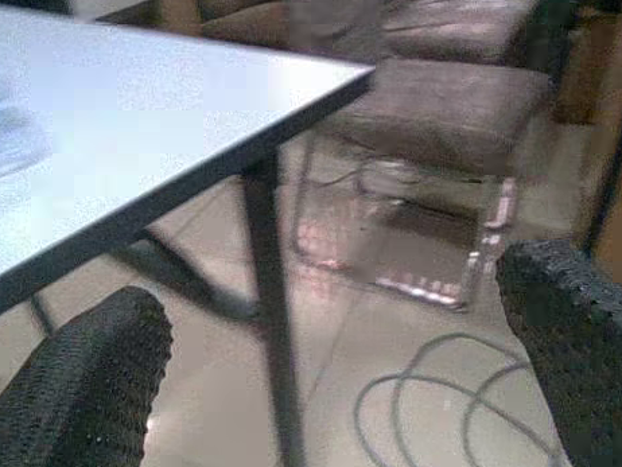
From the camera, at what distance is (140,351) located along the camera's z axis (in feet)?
0.289

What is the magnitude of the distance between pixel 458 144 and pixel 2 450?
3.339 ft

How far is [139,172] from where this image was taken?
29.2cm

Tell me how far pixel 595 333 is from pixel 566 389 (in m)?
0.012

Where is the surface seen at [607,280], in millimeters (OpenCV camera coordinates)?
(43, 7, 80)

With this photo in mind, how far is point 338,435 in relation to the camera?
963 millimetres

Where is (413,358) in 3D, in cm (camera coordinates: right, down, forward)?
(20.7, 25.3, 110.4)

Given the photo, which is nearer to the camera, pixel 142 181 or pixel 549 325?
pixel 549 325

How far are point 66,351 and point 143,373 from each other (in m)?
0.019

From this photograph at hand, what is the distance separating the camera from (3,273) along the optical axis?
226mm

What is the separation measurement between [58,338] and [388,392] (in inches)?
40.09

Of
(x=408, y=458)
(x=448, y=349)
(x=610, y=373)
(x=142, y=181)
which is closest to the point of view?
(x=610, y=373)

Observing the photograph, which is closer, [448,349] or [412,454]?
[412,454]

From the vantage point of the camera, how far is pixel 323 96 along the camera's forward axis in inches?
14.99

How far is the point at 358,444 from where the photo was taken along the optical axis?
94.7cm

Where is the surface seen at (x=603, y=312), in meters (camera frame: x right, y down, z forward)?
(0.038, 0.010, 0.073)

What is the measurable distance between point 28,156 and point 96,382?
0.273 metres

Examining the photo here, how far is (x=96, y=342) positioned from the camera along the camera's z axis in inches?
2.94

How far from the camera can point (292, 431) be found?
2.003 ft

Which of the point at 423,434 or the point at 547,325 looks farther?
the point at 423,434

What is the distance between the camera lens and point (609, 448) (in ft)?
0.235

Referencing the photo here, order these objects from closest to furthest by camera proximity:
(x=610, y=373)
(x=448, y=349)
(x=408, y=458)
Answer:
(x=610, y=373)
(x=408, y=458)
(x=448, y=349)

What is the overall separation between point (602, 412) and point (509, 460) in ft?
3.161
